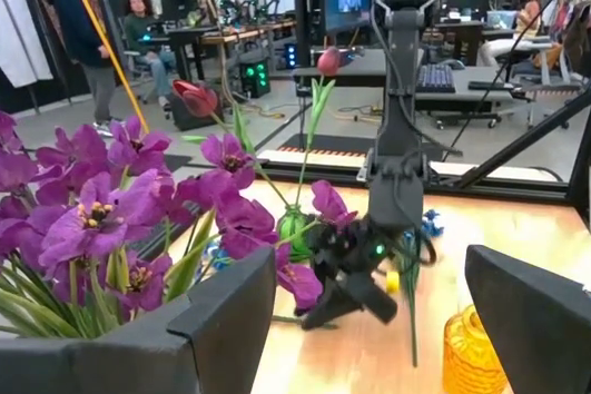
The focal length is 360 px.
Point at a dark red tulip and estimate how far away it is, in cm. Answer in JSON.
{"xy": [328, 61], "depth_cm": 56.8}
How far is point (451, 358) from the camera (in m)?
0.357
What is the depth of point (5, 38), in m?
4.000
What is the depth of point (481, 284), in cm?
9.6
